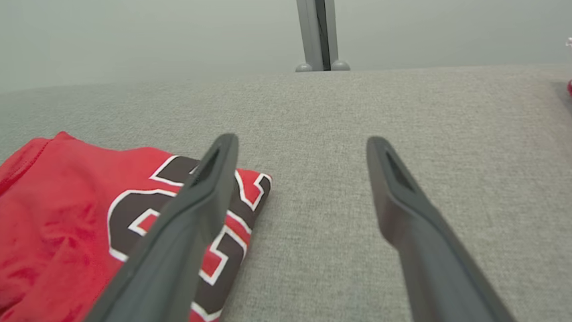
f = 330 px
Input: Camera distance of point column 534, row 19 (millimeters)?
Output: 525
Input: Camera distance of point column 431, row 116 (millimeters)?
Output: 264
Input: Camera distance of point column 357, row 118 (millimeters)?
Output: 280
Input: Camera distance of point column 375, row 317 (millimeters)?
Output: 155
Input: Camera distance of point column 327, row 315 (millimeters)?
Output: 159
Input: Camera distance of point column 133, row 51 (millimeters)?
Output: 752
